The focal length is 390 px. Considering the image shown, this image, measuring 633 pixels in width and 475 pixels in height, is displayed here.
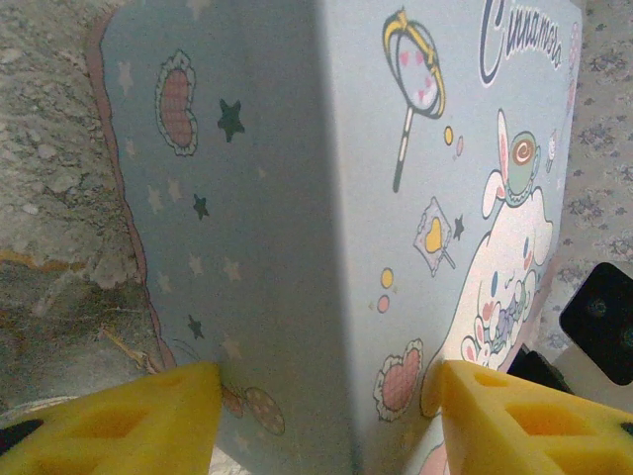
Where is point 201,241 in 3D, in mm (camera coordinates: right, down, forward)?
(-24, 1, 78)

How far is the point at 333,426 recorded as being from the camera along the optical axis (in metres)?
0.07

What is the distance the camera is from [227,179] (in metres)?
0.07

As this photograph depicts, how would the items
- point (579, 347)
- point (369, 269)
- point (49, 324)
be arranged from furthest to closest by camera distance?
1. point (579, 347)
2. point (49, 324)
3. point (369, 269)

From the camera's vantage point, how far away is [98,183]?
9.7cm

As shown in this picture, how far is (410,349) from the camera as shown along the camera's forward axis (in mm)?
75

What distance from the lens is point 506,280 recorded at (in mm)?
123

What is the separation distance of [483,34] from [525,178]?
0.06 metres

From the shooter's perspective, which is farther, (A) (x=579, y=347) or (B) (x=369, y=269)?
(A) (x=579, y=347)

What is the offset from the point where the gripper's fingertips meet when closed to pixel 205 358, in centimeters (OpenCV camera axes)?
(-2.9, -0.6, 0.1)

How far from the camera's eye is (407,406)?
7.8cm

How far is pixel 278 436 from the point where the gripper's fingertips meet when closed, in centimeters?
1.7

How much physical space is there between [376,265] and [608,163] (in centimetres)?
72.3

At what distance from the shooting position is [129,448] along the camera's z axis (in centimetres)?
5.7

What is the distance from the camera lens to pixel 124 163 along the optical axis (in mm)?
92

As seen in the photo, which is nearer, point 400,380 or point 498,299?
point 400,380

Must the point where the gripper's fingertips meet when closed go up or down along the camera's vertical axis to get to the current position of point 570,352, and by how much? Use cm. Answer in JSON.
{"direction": "down", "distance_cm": 2.1}

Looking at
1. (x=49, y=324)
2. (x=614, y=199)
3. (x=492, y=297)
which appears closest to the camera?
(x=49, y=324)

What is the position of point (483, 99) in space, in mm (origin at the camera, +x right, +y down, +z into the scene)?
(35, -30, 83)

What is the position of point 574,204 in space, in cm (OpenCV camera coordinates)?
(42.3, -5.7, 64.4)

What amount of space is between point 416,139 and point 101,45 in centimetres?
7.1

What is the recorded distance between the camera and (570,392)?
178 mm

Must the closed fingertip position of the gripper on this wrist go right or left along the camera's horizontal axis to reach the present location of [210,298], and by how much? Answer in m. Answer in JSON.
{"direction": "left", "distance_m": 0.025}

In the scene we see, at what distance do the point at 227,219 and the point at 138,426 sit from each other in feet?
0.12

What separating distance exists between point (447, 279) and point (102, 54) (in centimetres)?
9.0

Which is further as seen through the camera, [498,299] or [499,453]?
[498,299]

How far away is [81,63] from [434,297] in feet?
0.32
